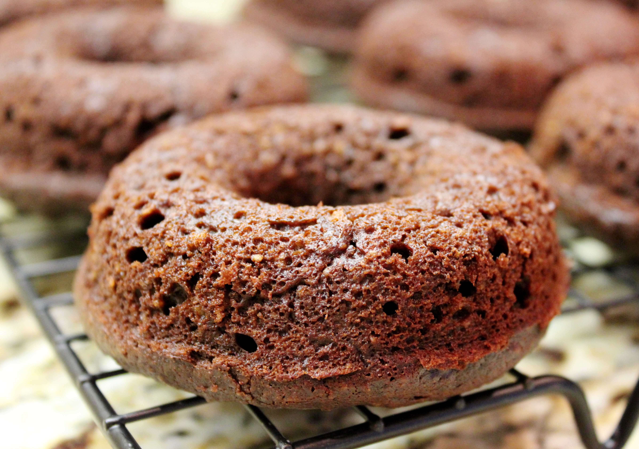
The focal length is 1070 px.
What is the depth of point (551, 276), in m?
0.185
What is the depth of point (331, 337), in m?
0.168
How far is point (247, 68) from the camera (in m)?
0.243
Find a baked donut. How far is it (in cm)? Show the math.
Pixel: (323, 258)
Endpoints: (82, 262), (561, 254)
Size in the image = sqrt((561 - 82)^2 + (262 - 254)^2) = 479 px
Actual size ≈ 7.8 cm
Depth = focal length * actual size / size in the image = 1070 * 7.8 / 479 = 17.4 cm
